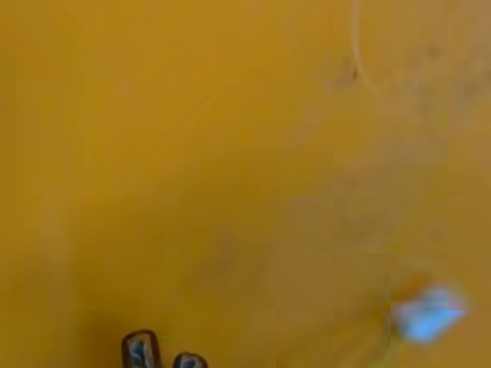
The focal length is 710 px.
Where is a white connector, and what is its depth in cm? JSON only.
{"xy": [423, 318], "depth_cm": 11.1}
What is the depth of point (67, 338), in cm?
10.6
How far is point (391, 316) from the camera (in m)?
0.111
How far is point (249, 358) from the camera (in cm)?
11.2
